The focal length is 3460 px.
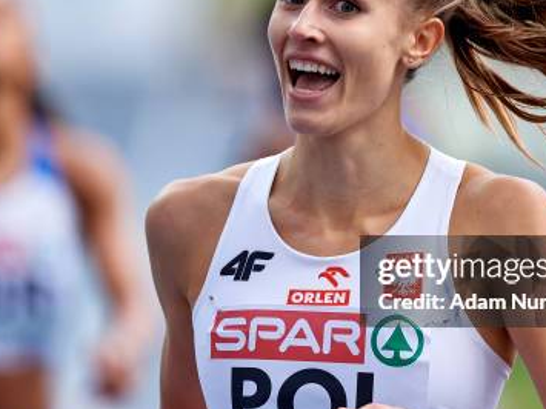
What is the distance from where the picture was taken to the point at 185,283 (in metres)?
7.03

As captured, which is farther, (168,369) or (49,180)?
(49,180)

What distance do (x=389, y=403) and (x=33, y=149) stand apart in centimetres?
651

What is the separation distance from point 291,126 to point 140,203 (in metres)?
10.5

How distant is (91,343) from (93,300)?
0.48 m

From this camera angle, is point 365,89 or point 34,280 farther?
point 34,280

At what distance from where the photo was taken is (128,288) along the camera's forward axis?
12511mm

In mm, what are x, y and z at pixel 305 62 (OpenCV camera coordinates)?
(63, -276, 6705)

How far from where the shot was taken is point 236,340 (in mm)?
6698

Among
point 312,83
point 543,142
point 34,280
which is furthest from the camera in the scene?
point 543,142

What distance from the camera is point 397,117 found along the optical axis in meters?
6.94

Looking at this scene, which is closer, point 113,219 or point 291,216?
point 291,216

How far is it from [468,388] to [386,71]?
67cm

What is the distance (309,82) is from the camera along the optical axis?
266 inches

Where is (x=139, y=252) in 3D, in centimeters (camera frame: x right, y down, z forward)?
(-56, 20, 1438)

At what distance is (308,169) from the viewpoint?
6.94 metres

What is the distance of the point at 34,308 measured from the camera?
12520 mm

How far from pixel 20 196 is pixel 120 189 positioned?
1.82 feet

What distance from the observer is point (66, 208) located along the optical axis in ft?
42.0

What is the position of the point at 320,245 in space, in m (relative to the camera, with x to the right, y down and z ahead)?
(0.09, 0.08, 6.82)

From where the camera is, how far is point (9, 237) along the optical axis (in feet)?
41.6

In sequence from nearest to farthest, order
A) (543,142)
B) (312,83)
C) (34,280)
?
1. (312,83)
2. (34,280)
3. (543,142)

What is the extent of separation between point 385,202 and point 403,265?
23 centimetres
